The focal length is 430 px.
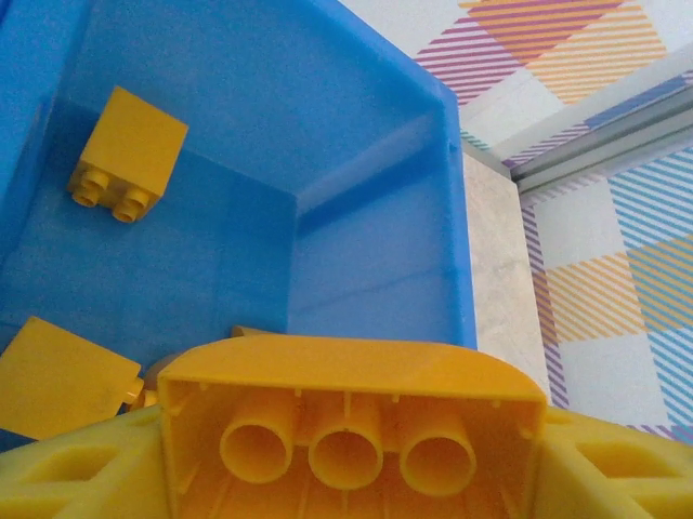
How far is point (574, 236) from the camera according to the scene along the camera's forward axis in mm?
495

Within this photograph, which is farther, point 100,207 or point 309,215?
point 309,215

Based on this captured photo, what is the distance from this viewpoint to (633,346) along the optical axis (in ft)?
1.41

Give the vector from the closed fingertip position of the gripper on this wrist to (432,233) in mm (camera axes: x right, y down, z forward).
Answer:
(36, -46, 78)

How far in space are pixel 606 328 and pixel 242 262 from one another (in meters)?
0.41

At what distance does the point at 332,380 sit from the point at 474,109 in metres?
0.43

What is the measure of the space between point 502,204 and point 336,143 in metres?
0.30

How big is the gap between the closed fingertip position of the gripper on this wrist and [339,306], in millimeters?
110

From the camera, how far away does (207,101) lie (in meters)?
0.19

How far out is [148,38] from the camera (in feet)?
0.52

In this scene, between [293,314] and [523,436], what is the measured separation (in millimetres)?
169

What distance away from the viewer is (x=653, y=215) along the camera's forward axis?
439 millimetres

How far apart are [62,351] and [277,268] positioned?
4.61 inches

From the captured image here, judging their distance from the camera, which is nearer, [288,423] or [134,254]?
[288,423]

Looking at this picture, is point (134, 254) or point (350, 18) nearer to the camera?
point (350, 18)

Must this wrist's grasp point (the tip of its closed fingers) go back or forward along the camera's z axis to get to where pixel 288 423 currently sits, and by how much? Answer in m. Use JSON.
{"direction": "back", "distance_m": 0.022}

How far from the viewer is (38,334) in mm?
137

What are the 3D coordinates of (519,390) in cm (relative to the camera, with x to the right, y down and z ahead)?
(2.8, 2.0, 6.6)

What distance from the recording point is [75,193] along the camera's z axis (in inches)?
6.83

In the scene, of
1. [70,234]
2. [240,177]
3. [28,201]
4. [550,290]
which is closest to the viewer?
[28,201]

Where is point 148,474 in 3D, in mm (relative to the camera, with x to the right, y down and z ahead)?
(-31, 35, 69)

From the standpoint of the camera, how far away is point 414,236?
178mm

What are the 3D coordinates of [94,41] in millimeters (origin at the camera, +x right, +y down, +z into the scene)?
(-89, -80, 153)

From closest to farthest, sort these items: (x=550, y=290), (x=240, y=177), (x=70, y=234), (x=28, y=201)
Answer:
(x=28, y=201) < (x=70, y=234) < (x=240, y=177) < (x=550, y=290)

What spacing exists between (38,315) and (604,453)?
18.4 centimetres

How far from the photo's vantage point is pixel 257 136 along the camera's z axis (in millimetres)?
213

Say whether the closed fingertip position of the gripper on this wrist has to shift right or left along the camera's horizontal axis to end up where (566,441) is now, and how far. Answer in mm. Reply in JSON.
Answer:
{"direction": "right", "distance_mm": 36}
